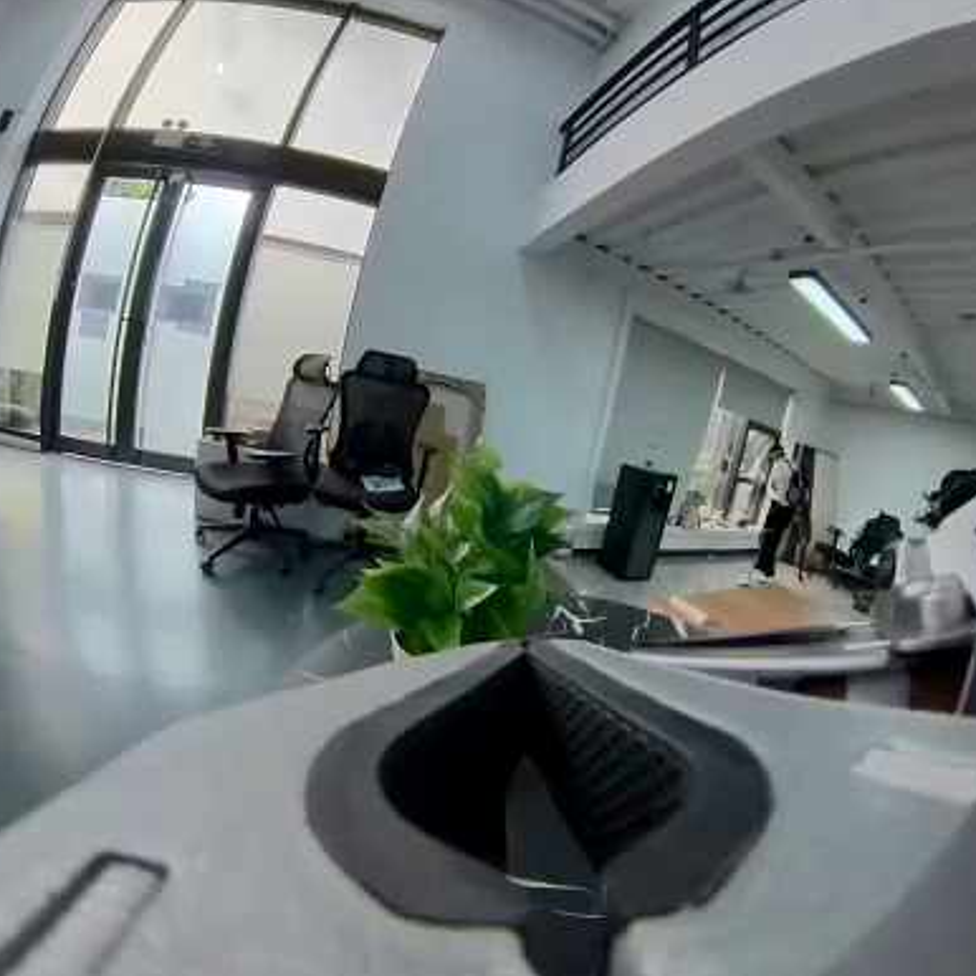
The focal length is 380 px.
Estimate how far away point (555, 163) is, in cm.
290.0
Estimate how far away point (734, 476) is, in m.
4.866
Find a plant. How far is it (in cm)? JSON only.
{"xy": [461, 577], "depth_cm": 36.0}
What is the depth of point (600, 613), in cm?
70.6
